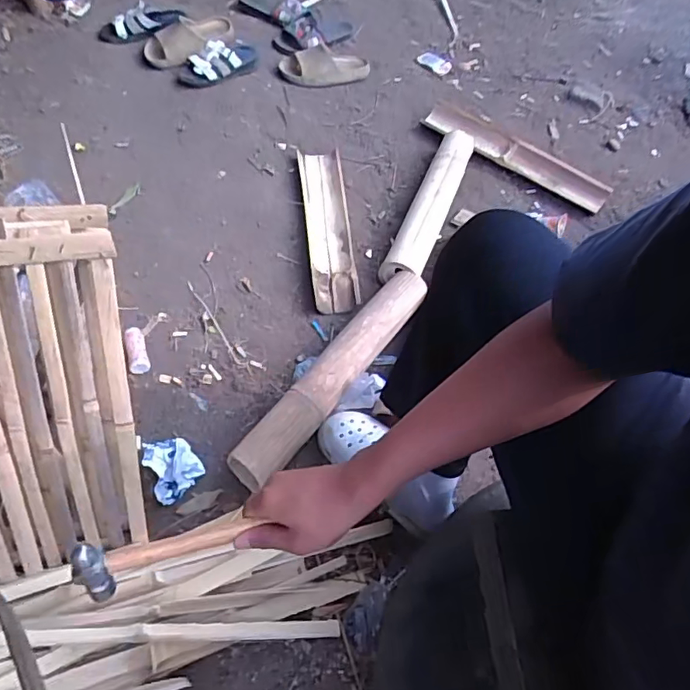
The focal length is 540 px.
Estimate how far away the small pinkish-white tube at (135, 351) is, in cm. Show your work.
Edge pixels: (130, 327), (141, 375)
Actual span ~ 9.3 cm
Span in the image = sqrt((141 - 130)**2 + (375 - 327)**2) = 49 px
Distance from the camera = focal length * actual span / span in the image = 540 * 9.3 / 49 = 102.5 cm
